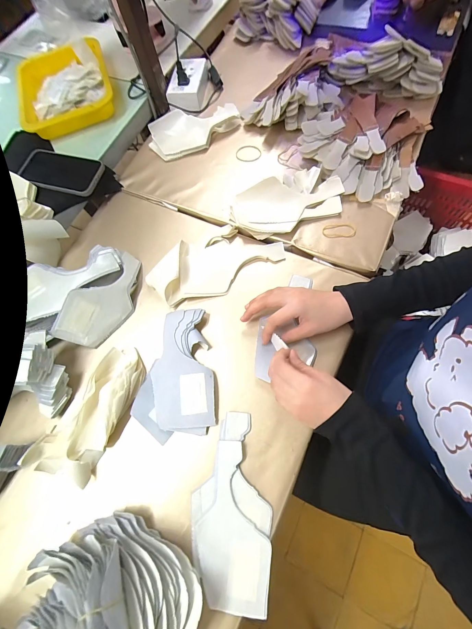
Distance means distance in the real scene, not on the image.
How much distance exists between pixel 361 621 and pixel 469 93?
143.8 cm

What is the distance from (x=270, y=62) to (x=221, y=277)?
608 millimetres

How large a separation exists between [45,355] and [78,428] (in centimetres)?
11.5

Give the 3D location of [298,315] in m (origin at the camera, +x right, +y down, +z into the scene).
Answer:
(0.086, 0.001, 0.373)

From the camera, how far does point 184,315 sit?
0.433m

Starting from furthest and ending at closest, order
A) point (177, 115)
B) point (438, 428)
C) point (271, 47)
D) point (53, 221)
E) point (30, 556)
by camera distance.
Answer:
1. point (271, 47)
2. point (177, 115)
3. point (53, 221)
4. point (30, 556)
5. point (438, 428)

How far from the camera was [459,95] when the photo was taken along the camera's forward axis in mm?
612

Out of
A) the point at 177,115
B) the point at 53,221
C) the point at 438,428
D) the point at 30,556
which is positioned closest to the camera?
the point at 438,428

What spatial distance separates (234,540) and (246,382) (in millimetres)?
190

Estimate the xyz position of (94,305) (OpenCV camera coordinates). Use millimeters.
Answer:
(-221, -15, 426)

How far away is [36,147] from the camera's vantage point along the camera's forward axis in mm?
559

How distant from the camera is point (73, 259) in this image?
0.513 metres

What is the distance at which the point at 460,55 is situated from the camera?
2.006 feet

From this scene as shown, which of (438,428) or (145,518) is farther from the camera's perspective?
(145,518)

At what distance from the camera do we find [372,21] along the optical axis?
1.988 feet

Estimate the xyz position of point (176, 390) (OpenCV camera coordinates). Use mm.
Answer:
(-86, 110, 395)

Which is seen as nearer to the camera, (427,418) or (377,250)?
(427,418)

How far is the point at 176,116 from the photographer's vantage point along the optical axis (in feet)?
1.777

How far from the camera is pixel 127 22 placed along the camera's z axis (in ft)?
1.610

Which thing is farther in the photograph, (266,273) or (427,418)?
(266,273)

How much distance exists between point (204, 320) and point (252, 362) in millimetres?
103

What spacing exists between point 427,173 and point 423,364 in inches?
24.53

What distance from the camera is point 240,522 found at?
0.340 metres
